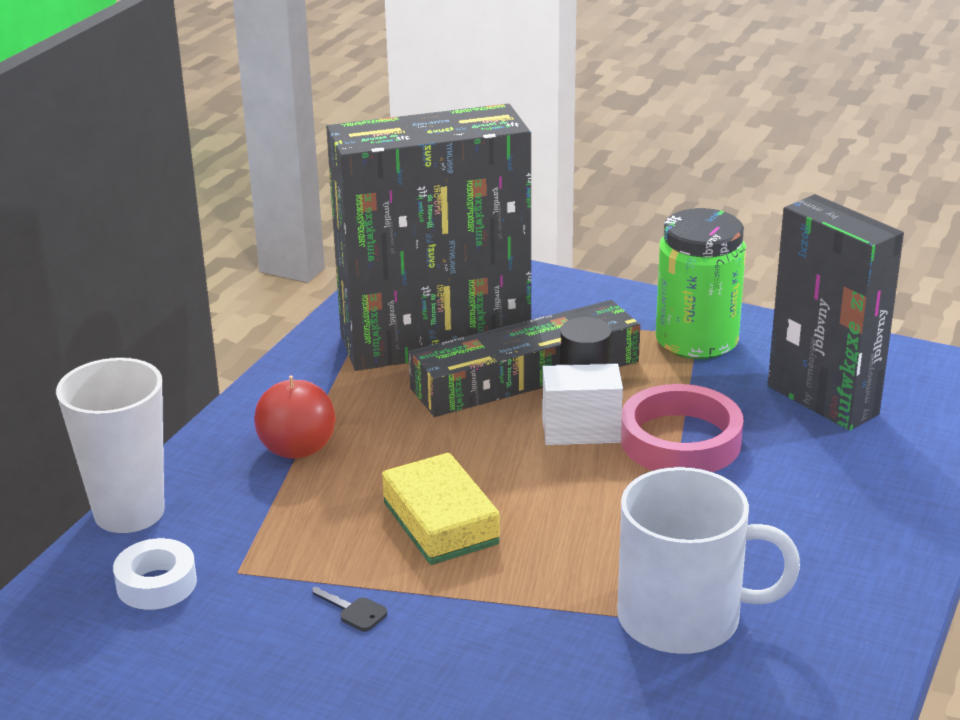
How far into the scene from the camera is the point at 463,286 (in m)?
1.395

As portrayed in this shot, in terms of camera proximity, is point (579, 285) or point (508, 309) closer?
point (508, 309)

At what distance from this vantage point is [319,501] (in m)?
1.248

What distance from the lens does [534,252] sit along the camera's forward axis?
9.210 ft

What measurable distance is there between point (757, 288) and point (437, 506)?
86.83 inches

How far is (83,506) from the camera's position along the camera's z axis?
5.504 feet

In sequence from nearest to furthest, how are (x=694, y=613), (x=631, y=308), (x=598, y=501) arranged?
(x=694, y=613)
(x=598, y=501)
(x=631, y=308)

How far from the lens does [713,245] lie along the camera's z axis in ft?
4.453

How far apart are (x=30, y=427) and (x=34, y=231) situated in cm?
19.4

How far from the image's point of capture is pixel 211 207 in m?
3.659

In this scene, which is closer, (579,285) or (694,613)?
(694,613)

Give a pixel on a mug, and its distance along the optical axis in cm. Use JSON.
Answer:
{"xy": [689, 575], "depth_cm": 106.0}

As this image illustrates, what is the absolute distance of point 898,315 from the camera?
319.7cm

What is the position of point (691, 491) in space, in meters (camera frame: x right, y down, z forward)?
(0.146, 0.091, 1.123)

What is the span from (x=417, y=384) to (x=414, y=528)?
20.1 centimetres

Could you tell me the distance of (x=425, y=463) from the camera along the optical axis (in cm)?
123.7

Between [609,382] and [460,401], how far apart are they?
0.133 metres

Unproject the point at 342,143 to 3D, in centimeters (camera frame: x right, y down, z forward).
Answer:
(-11.2, -17.6, 132.3)
